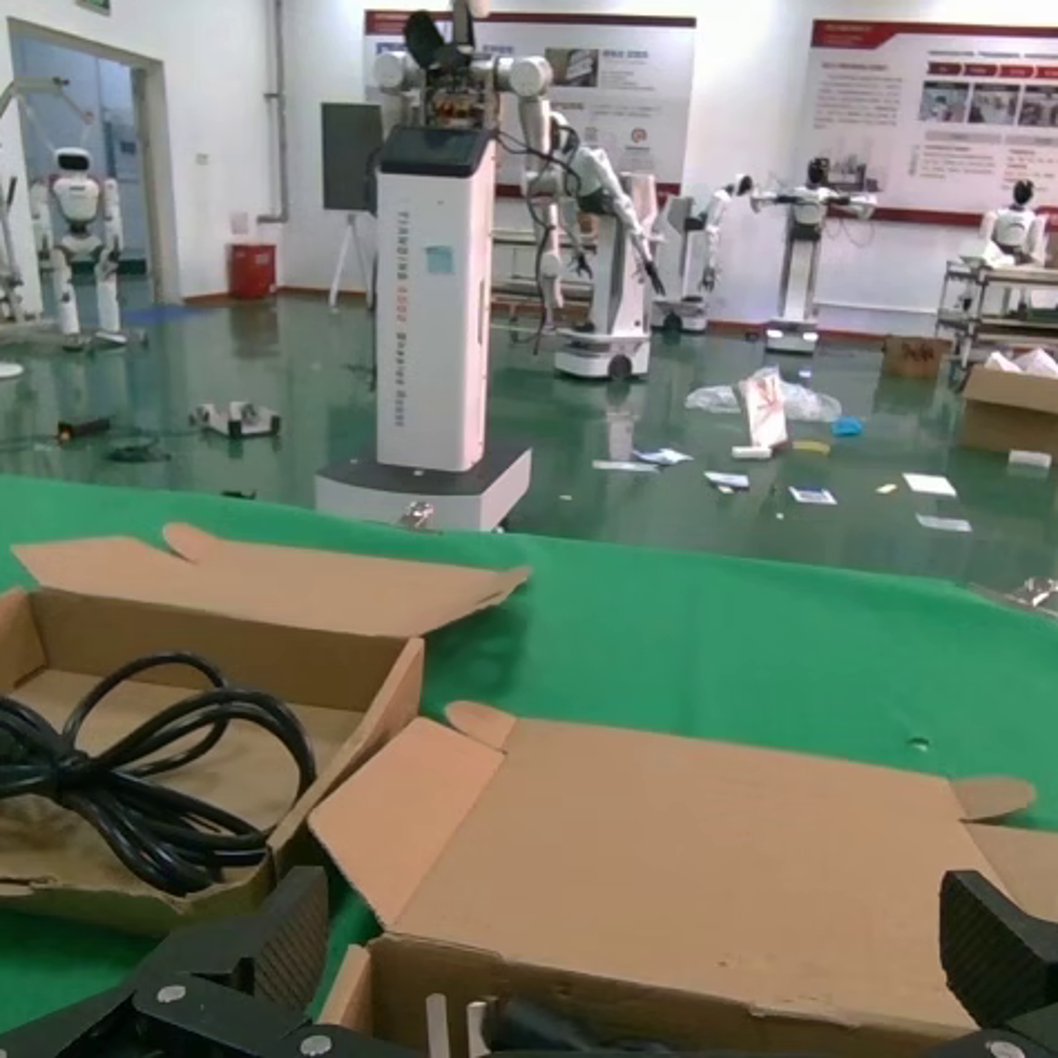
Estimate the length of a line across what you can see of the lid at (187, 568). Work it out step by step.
Actual size ≈ 30.6 cm
Opposite edges: (16, 546), (484, 606)
Apparent size = √((484 − 16)² + (606 − 546)²) = 472 px
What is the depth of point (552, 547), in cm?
78.7
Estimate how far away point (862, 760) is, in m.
0.501
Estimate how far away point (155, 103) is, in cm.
610.4
